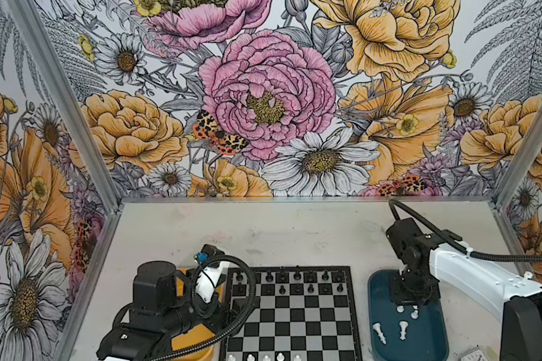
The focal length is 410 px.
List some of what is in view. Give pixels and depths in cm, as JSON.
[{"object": "black white chessboard", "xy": [301, 334], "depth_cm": 93.6}]
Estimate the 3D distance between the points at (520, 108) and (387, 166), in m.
0.362
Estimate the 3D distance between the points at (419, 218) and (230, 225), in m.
0.620
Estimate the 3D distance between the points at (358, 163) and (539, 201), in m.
0.499
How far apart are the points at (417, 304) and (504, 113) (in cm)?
58.1
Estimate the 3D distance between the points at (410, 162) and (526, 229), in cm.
38.1
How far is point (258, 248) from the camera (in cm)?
113.2
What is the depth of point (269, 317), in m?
0.962
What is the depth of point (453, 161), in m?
1.179
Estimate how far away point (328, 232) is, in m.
1.160
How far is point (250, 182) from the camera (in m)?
1.230
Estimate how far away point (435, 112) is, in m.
1.055
